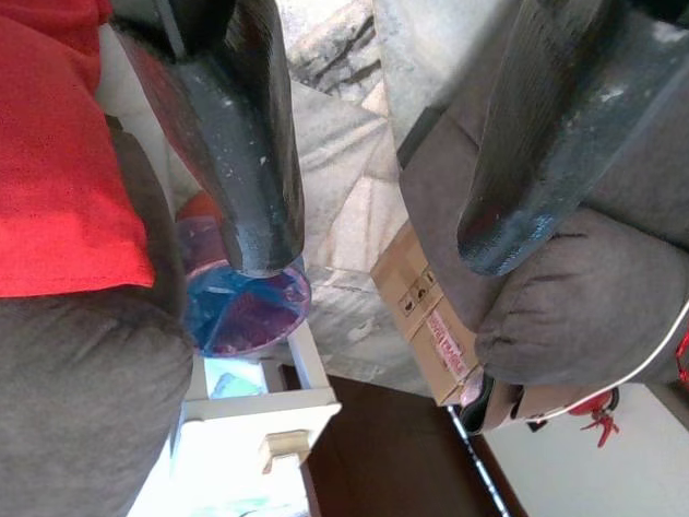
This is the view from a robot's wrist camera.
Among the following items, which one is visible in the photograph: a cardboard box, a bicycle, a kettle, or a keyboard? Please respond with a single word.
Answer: Box
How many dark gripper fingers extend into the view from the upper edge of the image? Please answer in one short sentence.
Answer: There are two dark gripper fingers.
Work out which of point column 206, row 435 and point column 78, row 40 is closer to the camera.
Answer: point column 78, row 40
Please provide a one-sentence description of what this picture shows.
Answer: The picture shows an indoor scene viewed past two dark gripper fingers, with grey upholstered seating on both sides, a red cloth at the left, a cardboard box, a translucent blue and pink container, and a patterned stone-like floor.
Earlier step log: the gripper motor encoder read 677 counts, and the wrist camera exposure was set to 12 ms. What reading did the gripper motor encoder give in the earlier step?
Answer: 677 counts
